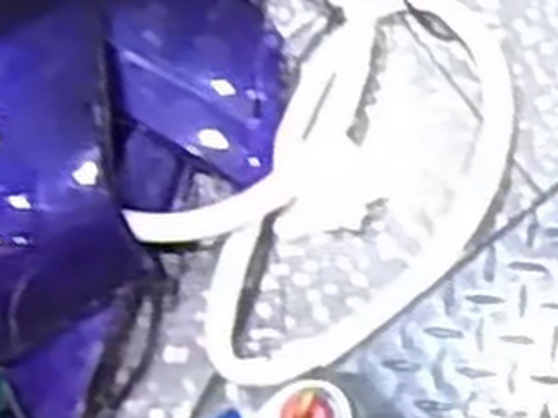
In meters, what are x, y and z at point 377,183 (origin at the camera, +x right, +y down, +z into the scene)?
(0.101, -0.026, 1.484)

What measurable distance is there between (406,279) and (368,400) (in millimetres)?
267

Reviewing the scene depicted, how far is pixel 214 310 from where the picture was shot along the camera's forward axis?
59.32 inches

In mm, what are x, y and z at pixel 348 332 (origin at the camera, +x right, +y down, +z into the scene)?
(71, 125, 1468)

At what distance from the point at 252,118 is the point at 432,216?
0.730 ft

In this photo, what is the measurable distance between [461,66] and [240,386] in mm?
395

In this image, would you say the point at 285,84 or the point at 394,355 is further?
the point at 285,84

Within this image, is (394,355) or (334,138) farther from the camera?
(334,138)

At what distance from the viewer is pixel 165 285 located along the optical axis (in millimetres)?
1558

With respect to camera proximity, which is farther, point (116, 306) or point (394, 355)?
point (116, 306)

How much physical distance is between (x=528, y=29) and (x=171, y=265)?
17.61 inches

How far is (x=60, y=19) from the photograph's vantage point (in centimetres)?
158.4

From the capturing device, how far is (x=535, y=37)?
142.7cm

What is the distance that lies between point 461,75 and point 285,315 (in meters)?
0.31

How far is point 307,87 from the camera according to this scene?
60.16 inches

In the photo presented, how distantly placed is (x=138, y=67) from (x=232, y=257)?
0.747 ft

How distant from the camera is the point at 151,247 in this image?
1508 millimetres

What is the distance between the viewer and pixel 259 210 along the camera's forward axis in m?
1.53

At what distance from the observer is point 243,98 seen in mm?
1536

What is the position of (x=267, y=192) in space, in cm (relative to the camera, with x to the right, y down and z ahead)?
(-1.2, -1.7, 153.4)

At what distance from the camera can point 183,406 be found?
62.13 inches
